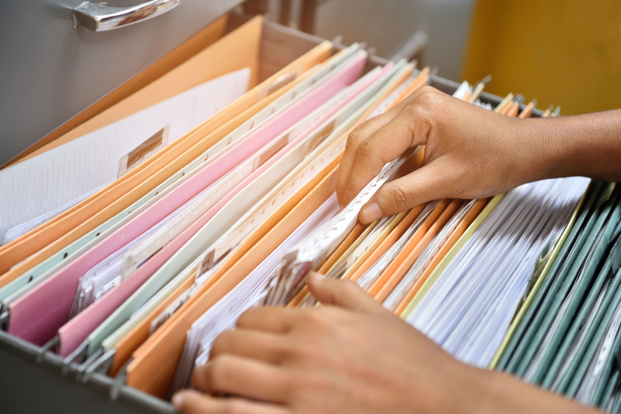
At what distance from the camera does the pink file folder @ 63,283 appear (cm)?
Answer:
43.3 centimetres
